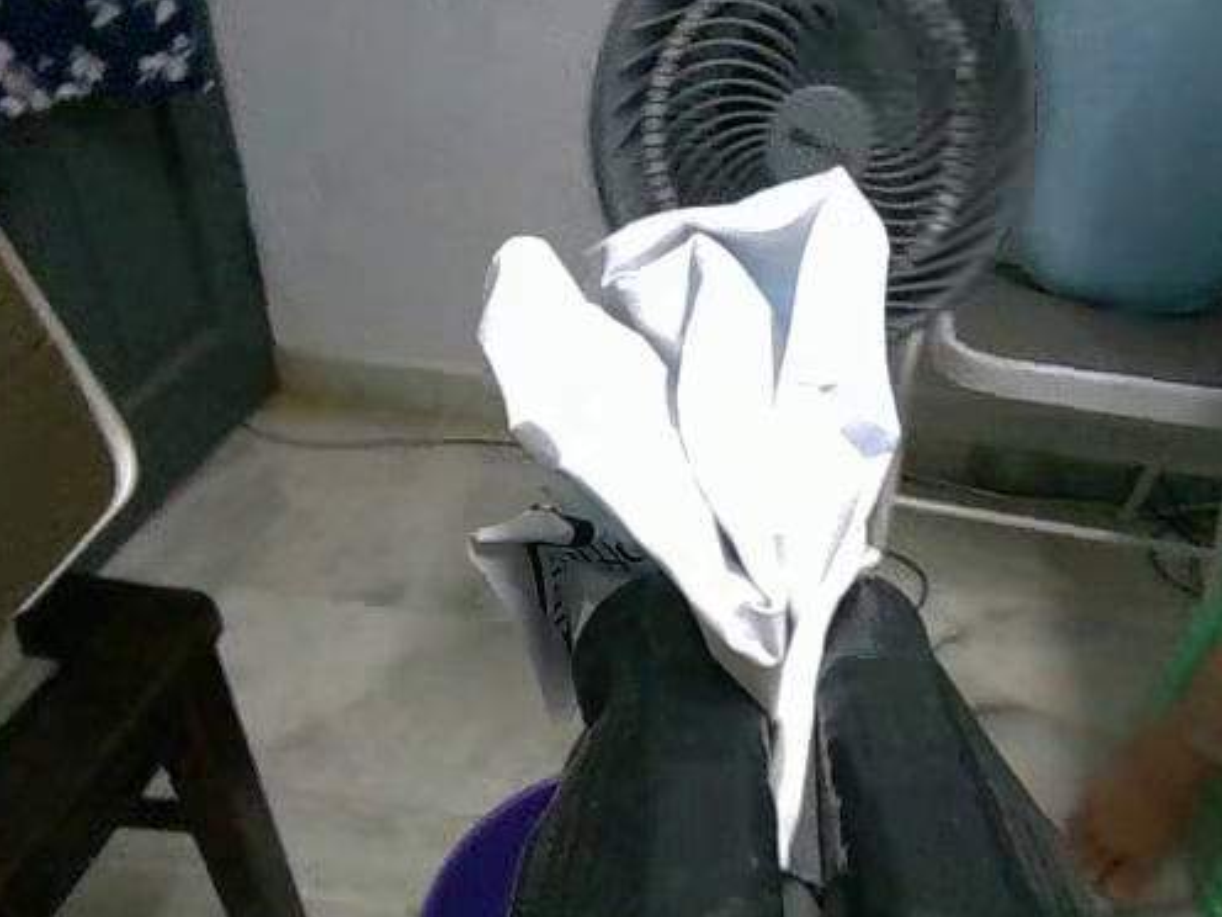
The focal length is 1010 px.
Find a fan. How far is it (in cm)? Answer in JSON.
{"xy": [732, 94], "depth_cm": 55.7}
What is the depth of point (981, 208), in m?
0.578
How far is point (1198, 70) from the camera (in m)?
1.051
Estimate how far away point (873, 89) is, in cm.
55.6
